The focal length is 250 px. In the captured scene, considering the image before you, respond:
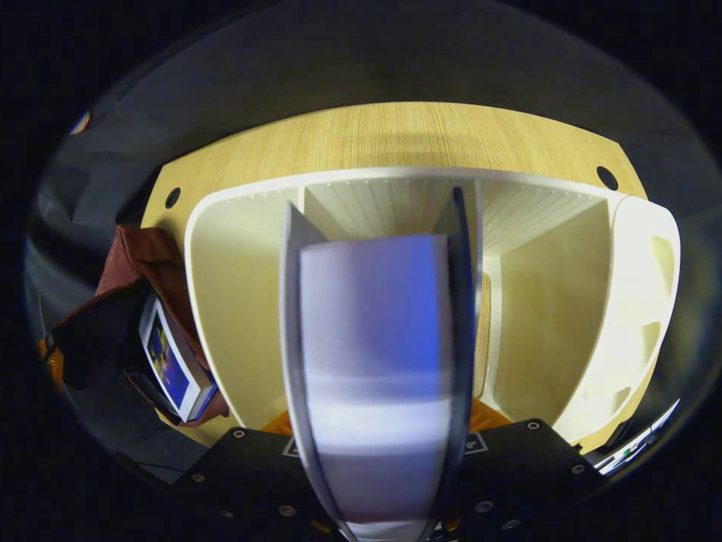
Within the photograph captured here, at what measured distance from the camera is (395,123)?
13.16 inches

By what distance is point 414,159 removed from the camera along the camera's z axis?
1.040ft

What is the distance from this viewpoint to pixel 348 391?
69 mm

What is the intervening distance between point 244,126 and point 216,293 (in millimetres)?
466

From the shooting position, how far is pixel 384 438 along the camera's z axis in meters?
0.07

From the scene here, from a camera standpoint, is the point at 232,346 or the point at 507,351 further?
the point at 507,351

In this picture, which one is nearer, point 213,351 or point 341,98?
point 213,351

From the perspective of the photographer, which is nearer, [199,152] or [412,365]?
[412,365]

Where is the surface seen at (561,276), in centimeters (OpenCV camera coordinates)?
(14.6, 0.4, 13.1)

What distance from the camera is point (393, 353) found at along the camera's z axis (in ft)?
0.23

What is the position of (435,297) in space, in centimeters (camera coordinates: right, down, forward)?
(2.3, 0.9, 7.1)

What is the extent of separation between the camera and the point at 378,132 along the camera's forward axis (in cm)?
33.7

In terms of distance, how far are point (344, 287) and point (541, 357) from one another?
0.611 feet

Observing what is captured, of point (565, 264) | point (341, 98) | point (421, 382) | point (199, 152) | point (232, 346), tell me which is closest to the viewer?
point (421, 382)

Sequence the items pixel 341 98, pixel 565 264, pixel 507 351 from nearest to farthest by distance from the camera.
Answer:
pixel 565 264 → pixel 507 351 → pixel 341 98

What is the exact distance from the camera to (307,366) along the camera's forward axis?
7.2 centimetres

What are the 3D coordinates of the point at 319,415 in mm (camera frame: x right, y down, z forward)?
(-16, 57, 69)

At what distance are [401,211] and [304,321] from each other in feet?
0.33

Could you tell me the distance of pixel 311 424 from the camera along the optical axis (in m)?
0.07

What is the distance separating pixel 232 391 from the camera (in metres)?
0.15

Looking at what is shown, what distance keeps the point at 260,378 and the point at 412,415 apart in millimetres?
189

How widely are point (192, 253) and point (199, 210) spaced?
0.03 metres

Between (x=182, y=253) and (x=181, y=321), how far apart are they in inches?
7.36
